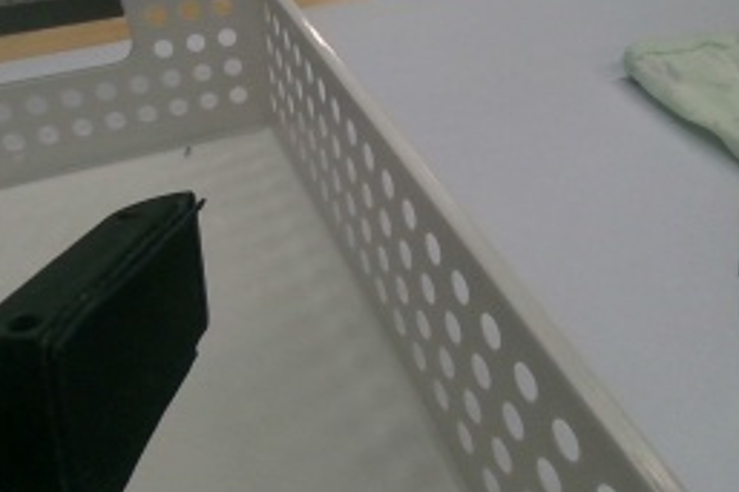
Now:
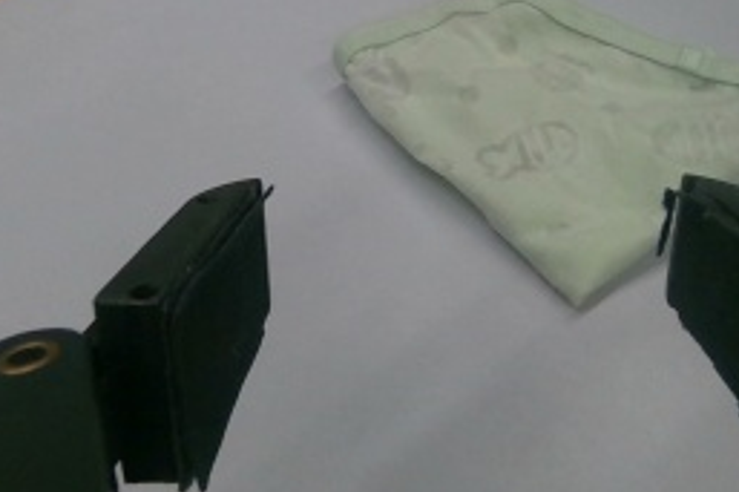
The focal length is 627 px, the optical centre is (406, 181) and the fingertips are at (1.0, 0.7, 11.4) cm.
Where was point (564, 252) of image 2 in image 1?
out of view
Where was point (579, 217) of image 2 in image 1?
out of view
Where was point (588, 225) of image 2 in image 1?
out of view
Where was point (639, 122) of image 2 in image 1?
out of view
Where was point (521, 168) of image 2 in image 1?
out of view
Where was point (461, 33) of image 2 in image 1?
[712, 55]
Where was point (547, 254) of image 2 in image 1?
out of view
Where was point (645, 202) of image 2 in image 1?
out of view
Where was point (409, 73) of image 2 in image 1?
[680, 72]
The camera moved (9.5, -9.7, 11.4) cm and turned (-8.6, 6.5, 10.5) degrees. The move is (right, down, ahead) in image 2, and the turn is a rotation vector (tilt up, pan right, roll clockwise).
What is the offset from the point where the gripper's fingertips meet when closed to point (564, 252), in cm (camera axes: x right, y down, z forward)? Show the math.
In image 1: out of view, so can't triangulate
Depth ~ 18.7 cm
Right of the camera = (x - centre x) * depth / focal length = (564 - 406) * 18.7 / 627 = 4.7 cm
Down from the camera = (y - centre y) * depth / focal length = (252 - 181) * 18.7 / 627 = 2.1 cm
Offset = (right, down, depth) - fingertips = (4.7, 2.1, 18.7) - (1.0, 0.7, 11.4) = (3.7, 1.4, 7.3) cm
Between the fingers? no
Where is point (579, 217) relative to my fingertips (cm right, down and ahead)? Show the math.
In image 1: out of view, so can't triangulate
Depth ~ 19.2 cm
Right of the camera = (x - centre x) * depth / focal length = (579 - 406) * 19.2 / 627 = 5.3 cm
Down from the camera = (y - centre y) * depth / focal length = (217 - 181) * 19.2 / 627 = 1.1 cm
Offset = (right, down, depth) - fingertips = (5.3, 1.1, 19.2) - (1.0, 0.7, 11.4) = (4.3, 0.4, 7.8) cm
Between the fingers? no
